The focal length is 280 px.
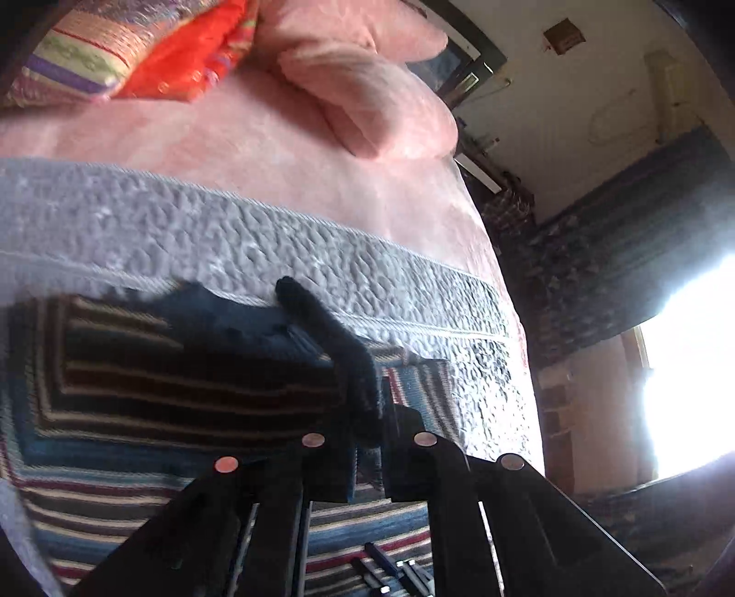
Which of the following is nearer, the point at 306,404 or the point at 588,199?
the point at 306,404

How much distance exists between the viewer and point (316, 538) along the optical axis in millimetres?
236

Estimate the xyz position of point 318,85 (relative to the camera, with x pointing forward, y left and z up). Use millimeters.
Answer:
(474, 111, 512)

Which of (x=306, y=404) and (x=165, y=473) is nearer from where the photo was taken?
(x=165, y=473)

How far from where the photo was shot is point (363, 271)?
442mm

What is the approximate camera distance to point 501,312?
736 mm

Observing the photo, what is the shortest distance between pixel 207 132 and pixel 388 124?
0.351 meters

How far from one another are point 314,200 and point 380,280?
6.89 inches

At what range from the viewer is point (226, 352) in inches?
10.41

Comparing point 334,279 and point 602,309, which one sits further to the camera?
point 602,309

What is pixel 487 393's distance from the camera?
1.784 feet

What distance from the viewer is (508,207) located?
5.790ft

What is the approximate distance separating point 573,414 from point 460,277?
2.114m

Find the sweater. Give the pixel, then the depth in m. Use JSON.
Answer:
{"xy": [138, 395], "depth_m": 0.189}

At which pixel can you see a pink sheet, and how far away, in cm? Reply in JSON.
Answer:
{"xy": [276, 147], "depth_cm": 43.0}

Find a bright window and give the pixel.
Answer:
(688, 368)

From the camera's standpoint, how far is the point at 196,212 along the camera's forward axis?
11.69 inches

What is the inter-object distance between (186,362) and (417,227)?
53.8 cm

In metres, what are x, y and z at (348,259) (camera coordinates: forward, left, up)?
(0.433, 0.030, 0.084)

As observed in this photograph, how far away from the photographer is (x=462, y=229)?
2.577 feet
